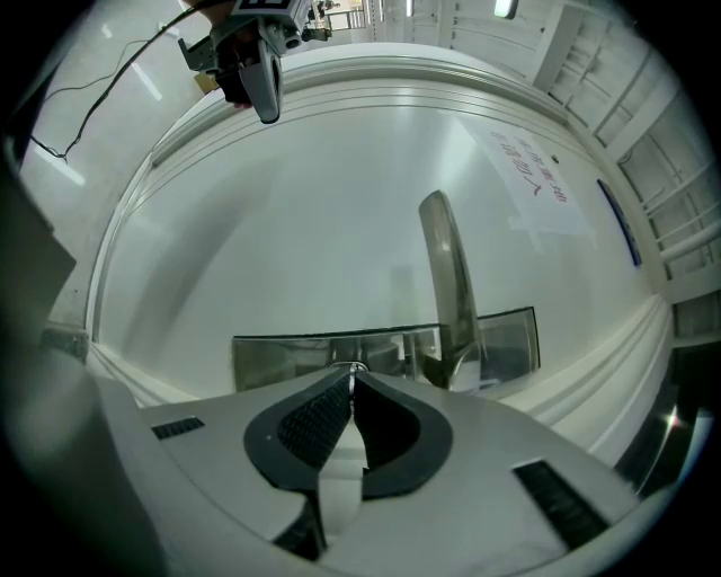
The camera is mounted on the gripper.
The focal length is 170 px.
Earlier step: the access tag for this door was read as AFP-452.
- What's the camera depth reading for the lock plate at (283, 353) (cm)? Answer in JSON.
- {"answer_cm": 14.9}
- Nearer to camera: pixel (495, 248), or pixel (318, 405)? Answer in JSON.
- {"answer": "pixel (318, 405)"}
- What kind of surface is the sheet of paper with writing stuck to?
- It is stuck to a smooth, pale door.
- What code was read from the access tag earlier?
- AFP-452
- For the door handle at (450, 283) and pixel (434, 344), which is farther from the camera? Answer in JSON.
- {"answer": "pixel (434, 344)"}
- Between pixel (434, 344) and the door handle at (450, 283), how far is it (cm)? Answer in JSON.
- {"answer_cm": 7.4}
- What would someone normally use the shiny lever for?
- opening the door
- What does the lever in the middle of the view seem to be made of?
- It seems to be made of polished metal.
